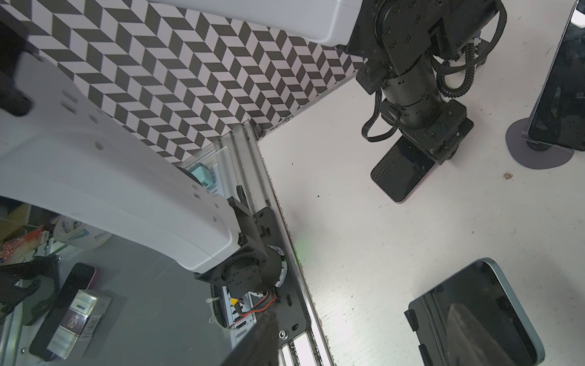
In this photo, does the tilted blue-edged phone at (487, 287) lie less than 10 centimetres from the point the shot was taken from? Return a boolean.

False

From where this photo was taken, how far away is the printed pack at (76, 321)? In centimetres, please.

55.6 centimetres, roughly.

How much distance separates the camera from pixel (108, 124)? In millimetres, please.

About 226 millimetres from the camera.

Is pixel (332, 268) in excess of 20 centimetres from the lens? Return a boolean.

True

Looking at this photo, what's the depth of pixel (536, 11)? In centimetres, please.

39.6 centimetres, roughly.

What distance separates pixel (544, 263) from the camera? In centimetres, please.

Approximately 26.4 centimetres.

